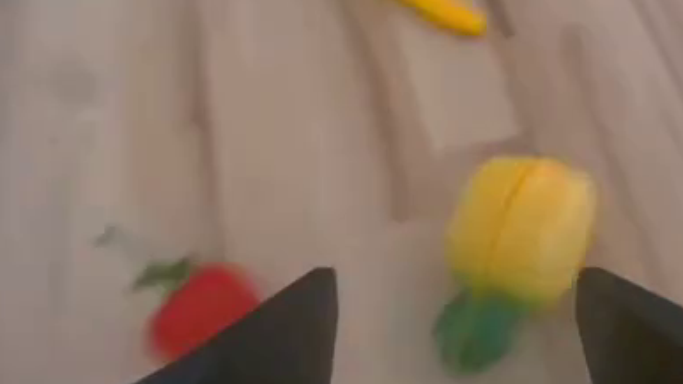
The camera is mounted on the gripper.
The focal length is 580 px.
how far ahead along the gripper direction is the red strawberry
A) 3.1 in B) 5.5 in
-> A
Which direction and how far sideways to align the fingertips with the red strawberry?
A) right 3.2 in B) left 3.2 in
-> B
From what the wrist cam shows, up or down to be dead-on the red strawberry?
A) down B) up
-> A
